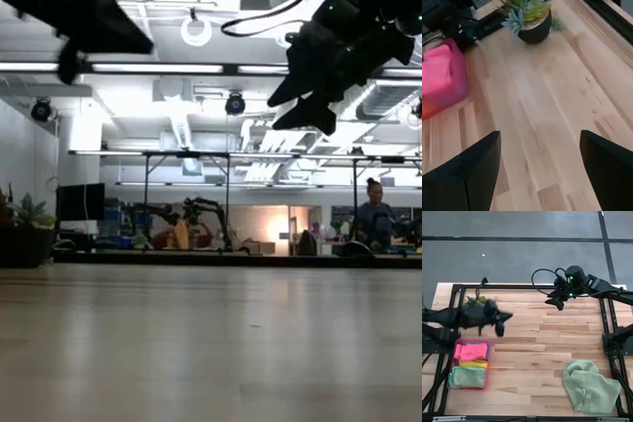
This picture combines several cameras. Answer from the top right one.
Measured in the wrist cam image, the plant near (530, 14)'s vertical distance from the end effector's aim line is 0.100 m up.
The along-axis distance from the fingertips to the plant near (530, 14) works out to 0.375 m.
